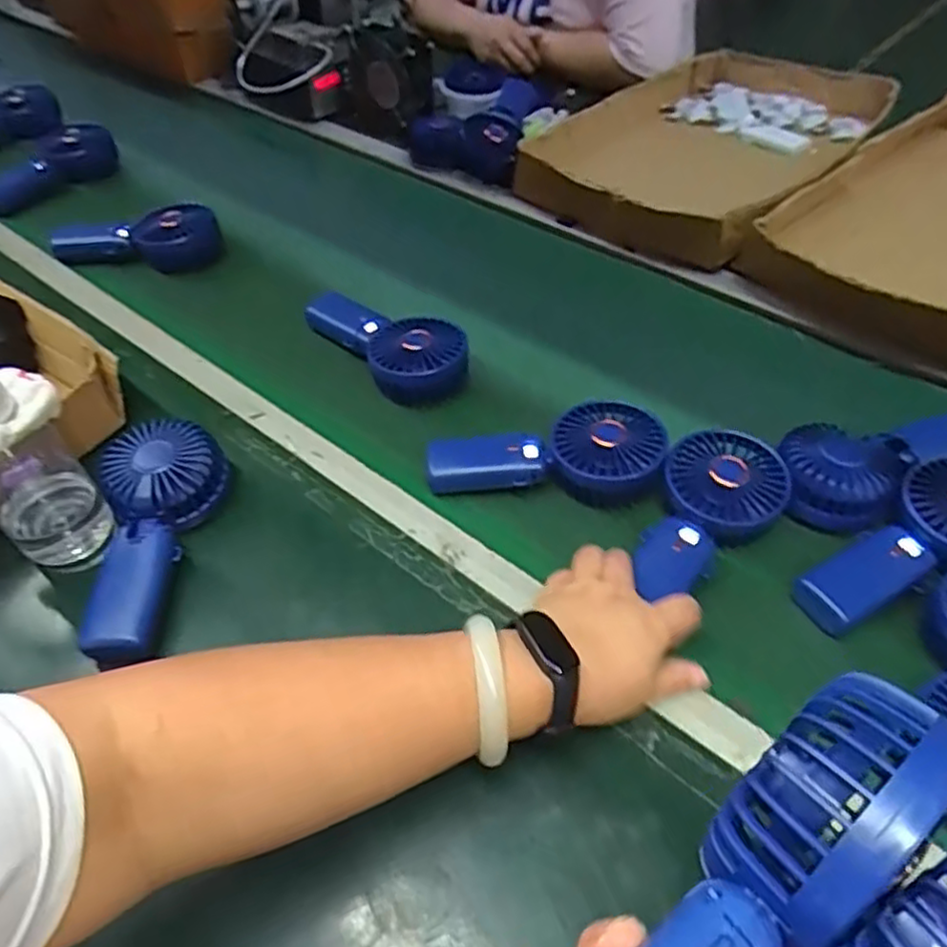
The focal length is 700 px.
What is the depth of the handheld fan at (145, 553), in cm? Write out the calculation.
Opposite edges: (185, 420), (85, 655)
Actual size ≈ 18.3 cm
Size in pixels = √((185 − 85)² + (655 − 420)²) = 255 px
Depth = focal length × actual size / size in pixels = 700 × 18.3 / 255 = 50.2 cm
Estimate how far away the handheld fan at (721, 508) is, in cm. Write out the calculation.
Opposite edges: (635, 581), (783, 461)
Actual size ≈ 13.6 cm
Size in pixels = √((783 − 635)² + (581 − 461)²) = 191 px
Depth = focal length × actual size / size in pixels = 700 × 13.6 / 191 = 49.8 cm
